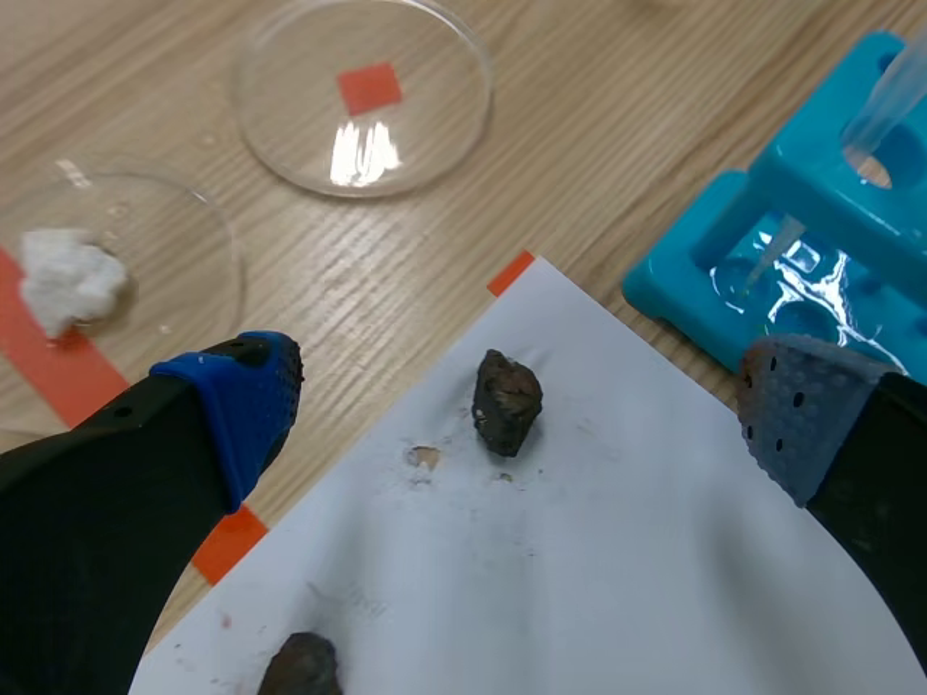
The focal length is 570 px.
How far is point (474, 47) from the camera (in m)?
0.217
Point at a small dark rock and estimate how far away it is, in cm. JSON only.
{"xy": [507, 403], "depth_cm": 14.9}
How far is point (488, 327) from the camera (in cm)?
17.7
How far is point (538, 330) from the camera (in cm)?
17.8
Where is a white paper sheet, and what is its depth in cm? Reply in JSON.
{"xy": [610, 579], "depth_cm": 15.4}
